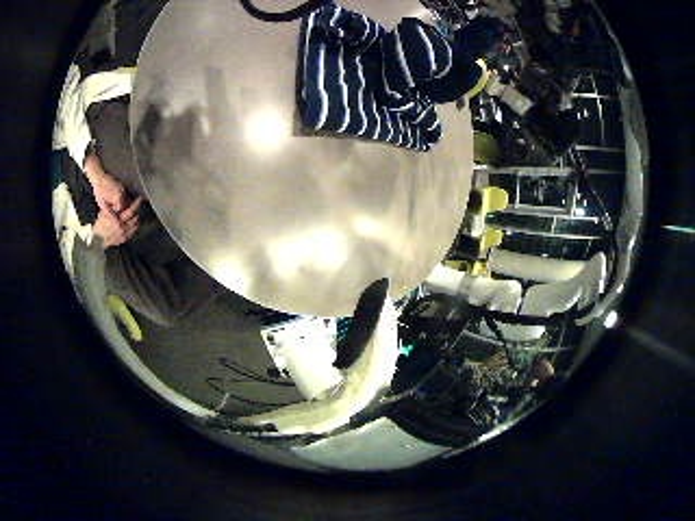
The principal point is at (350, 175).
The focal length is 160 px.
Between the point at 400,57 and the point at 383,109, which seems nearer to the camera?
the point at 400,57

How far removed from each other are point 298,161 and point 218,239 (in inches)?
4.19

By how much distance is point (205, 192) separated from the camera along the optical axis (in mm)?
109

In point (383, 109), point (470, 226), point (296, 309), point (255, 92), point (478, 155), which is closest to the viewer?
point (255, 92)

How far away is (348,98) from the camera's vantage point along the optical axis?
179mm

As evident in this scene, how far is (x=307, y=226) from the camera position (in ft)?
0.548

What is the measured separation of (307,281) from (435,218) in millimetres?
313

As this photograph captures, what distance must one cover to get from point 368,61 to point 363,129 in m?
0.104

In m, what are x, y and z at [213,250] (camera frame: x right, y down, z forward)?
(-0.121, 0.067, 0.111)

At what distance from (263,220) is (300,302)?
114 mm

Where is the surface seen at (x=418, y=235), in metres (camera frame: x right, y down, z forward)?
(0.137, 0.121, 0.307)

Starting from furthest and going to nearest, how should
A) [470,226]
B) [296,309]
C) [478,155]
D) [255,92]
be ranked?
[470,226], [478,155], [296,309], [255,92]

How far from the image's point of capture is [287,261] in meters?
0.153

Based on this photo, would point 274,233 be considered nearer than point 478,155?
Yes

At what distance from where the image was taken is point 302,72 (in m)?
0.161

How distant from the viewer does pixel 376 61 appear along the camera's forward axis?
0.201 m

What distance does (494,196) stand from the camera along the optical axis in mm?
2323

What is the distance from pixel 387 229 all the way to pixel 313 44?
271 millimetres

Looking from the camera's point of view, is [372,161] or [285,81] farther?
[372,161]

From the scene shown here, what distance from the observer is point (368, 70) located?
7.89 inches

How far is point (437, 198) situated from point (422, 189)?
8.3 cm

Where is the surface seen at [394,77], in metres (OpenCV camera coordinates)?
(0.051, -0.114, 0.169)

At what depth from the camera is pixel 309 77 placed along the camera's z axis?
158 millimetres
